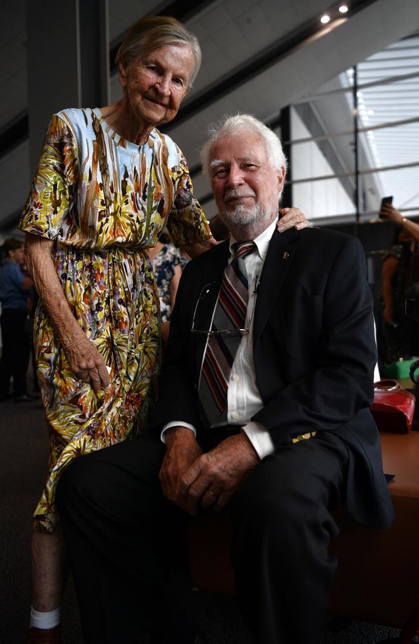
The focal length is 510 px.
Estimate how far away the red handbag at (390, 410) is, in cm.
186.4
